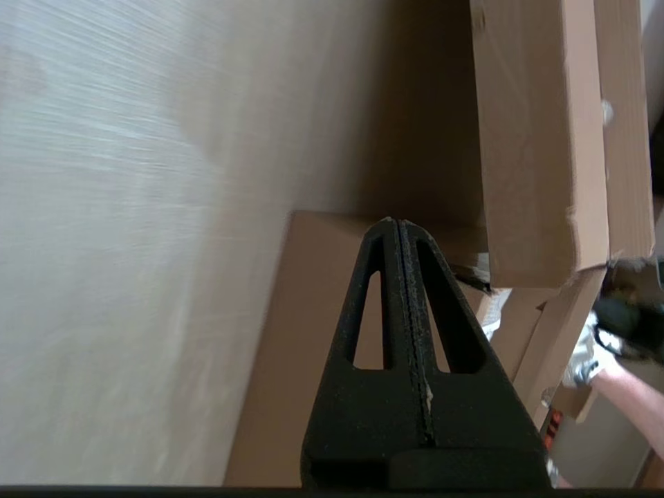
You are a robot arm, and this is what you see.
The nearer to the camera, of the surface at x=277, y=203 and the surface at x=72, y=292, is the surface at x=72, y=292.
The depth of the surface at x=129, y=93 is twenty centimetres.
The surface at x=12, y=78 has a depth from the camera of seventeen centimetres.
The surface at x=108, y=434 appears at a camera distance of twenty-four centimetres.
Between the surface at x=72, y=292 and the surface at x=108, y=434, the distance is nine centimetres.
